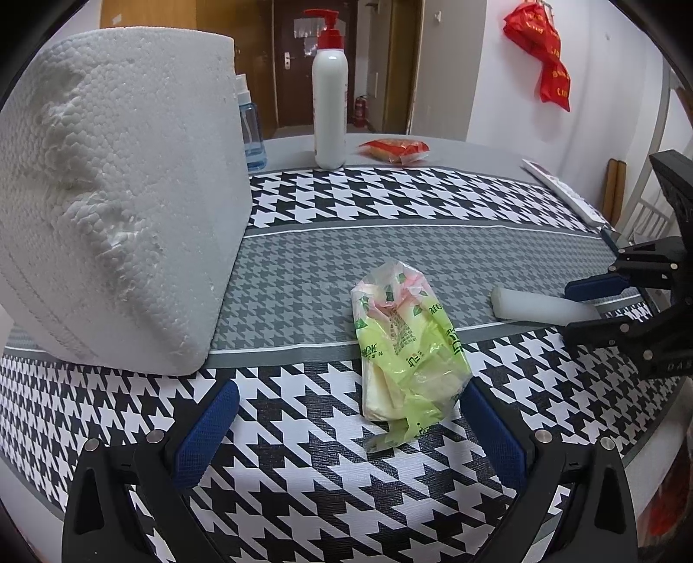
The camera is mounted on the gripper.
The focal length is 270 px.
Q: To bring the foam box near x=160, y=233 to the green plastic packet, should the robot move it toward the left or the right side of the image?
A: right
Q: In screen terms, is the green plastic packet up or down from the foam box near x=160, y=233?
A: down
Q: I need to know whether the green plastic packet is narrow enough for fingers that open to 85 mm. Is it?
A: yes
